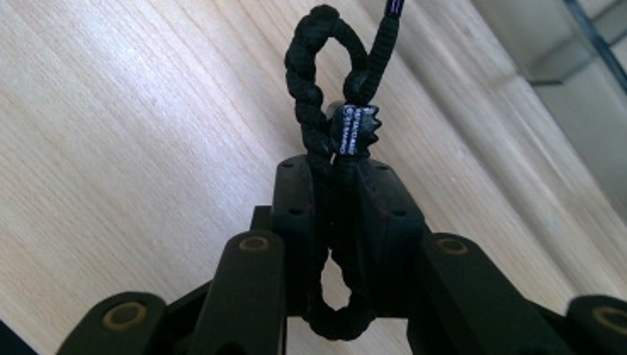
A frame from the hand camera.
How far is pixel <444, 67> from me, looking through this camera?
About 11.9 cm.
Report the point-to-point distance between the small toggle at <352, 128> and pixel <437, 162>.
I get 4.6 cm.
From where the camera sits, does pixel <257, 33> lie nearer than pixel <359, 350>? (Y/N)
Y.
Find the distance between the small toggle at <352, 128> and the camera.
9.3 cm.
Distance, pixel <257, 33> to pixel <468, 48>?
About 6.7 cm, straight-line.
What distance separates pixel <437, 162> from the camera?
Roughly 12.5 cm.
